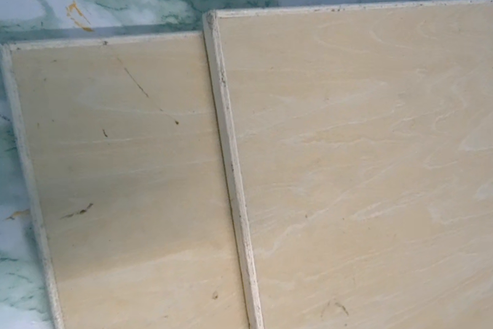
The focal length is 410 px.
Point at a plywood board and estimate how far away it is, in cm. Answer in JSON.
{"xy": [111, 103], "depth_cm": 16.0}
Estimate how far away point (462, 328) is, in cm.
27.0
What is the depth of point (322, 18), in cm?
20.4
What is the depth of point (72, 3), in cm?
16.0
